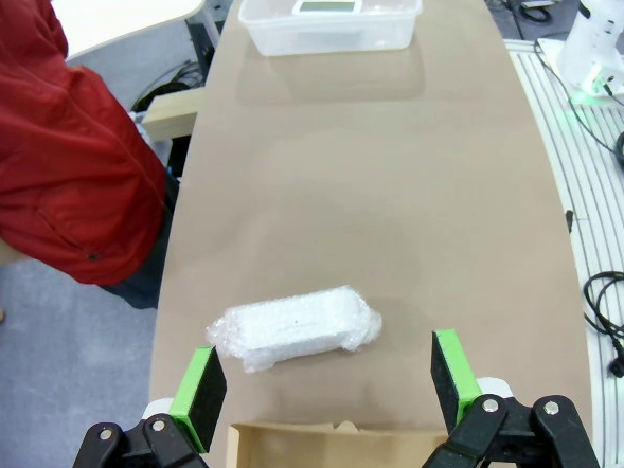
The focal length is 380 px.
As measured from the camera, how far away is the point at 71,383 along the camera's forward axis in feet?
4.686

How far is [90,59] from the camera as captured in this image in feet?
7.878

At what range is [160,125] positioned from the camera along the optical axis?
64.11 inches

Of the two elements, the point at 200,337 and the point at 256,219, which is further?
the point at 256,219

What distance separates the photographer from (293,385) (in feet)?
1.483

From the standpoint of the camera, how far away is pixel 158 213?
0.721 m

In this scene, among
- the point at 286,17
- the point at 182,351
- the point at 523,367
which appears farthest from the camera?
the point at 286,17

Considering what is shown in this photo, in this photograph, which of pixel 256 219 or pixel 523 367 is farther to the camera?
pixel 256 219

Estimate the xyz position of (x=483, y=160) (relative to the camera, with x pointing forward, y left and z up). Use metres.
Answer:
(0.543, -0.262, 0.114)

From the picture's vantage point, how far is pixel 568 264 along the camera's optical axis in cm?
45.8

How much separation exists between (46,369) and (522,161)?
6.646ft

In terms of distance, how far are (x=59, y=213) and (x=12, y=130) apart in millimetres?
162

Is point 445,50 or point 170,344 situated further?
point 445,50

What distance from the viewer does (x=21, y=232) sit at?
0.501 metres

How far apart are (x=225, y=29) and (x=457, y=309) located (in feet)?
2.443

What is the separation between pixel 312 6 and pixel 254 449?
773 mm

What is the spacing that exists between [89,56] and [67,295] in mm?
1936

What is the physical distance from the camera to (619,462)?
0.421 metres

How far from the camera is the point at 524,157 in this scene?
535 mm

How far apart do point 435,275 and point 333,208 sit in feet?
0.564

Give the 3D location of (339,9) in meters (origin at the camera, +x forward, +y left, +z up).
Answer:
(0.669, -0.052, 0.444)

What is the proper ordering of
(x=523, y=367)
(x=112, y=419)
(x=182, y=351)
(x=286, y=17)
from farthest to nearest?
(x=112, y=419) → (x=286, y=17) → (x=182, y=351) → (x=523, y=367)

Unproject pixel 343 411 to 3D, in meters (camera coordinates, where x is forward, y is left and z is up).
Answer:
(0.430, -0.038, -0.214)
